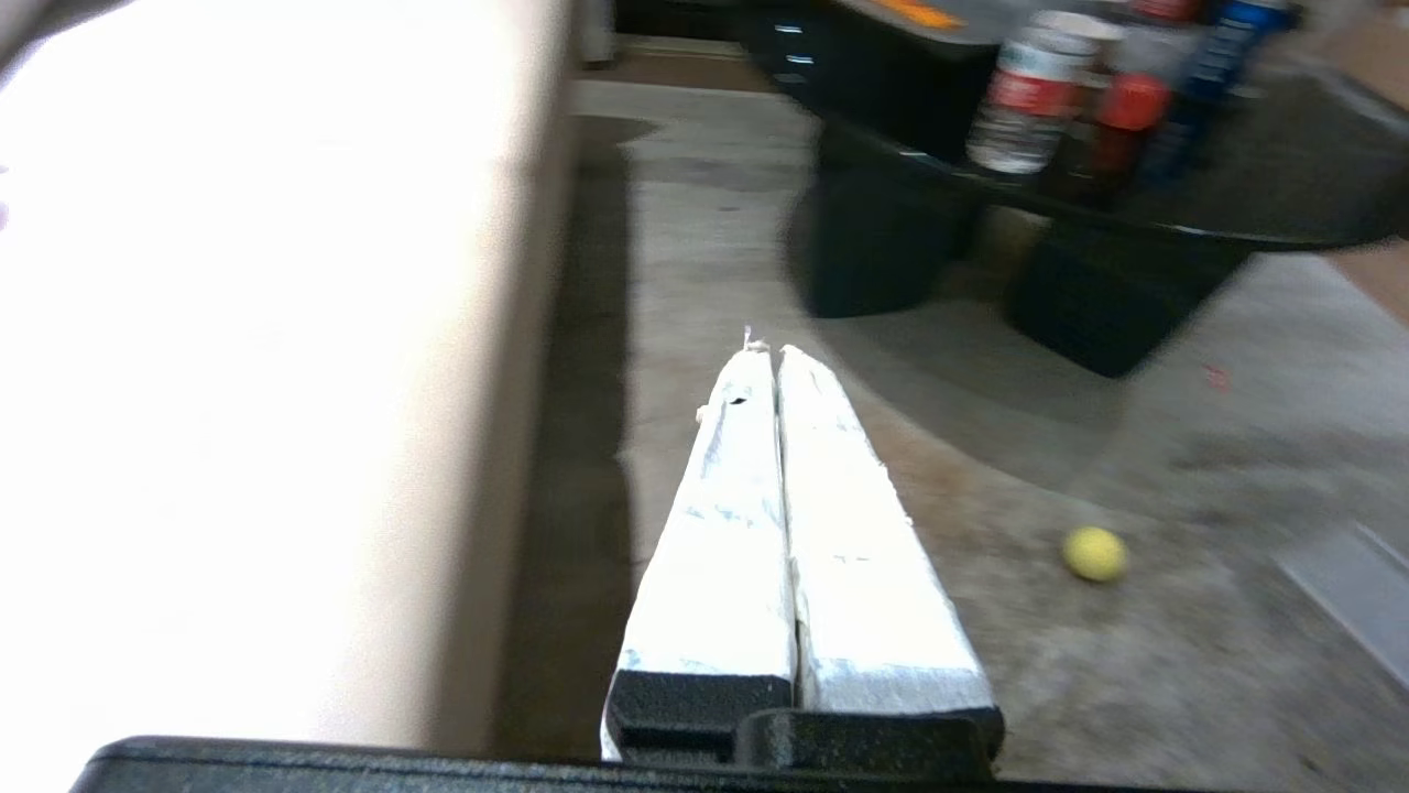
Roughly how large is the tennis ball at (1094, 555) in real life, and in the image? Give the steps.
Physical span ≈ 7.1 cm
Opposite edges: (1089, 582), (1101, 527)
Span in the image = √((1101 − 1089)² + (582 − 527)²) = 56 px
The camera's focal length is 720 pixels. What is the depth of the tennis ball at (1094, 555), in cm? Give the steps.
Distance = focal length × physical span / span in the image = 720 × 7.1 / 56 = 91.3 cm
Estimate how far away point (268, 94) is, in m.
0.70
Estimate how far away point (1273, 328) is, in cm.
135.4
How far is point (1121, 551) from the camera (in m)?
0.90
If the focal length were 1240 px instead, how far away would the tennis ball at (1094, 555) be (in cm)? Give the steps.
Distance = focal length × physical span / span in the image = 1240 × 7.1 / 56 = 157.2 cm
